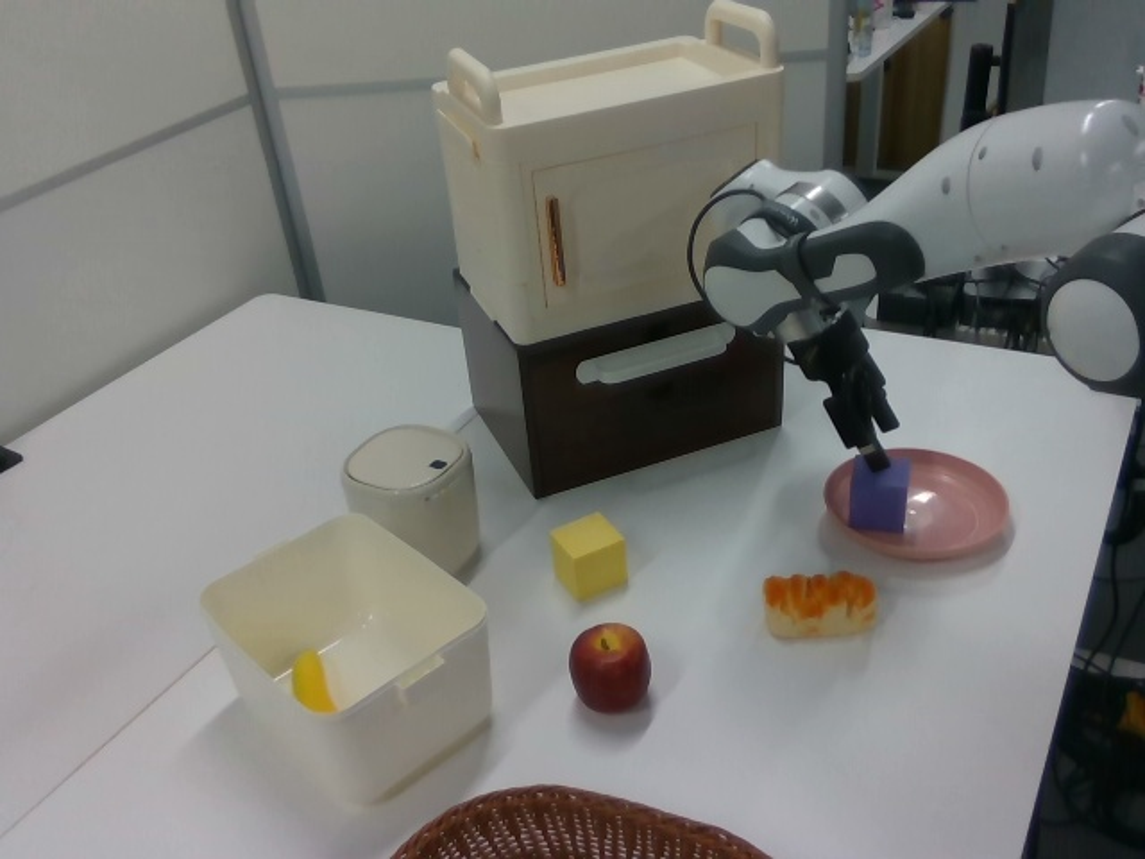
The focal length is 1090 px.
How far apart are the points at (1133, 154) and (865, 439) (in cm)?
46.0
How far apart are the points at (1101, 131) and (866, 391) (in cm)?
47.1
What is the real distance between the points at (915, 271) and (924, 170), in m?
0.077
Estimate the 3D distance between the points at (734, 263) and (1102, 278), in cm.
37.4
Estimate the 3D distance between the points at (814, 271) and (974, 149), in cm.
16.6
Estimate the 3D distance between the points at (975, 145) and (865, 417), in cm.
40.4
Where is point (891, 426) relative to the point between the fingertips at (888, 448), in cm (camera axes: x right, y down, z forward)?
1.4, -2.4, 3.3
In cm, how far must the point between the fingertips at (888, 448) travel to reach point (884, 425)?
4.4
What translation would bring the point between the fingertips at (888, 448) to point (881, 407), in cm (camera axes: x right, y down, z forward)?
0.0, -4.6, 2.7
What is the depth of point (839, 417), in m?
1.135
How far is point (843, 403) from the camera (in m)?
1.124
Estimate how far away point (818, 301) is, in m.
0.941
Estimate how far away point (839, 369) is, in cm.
114.3
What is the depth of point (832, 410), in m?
1.132
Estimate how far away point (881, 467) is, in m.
1.159
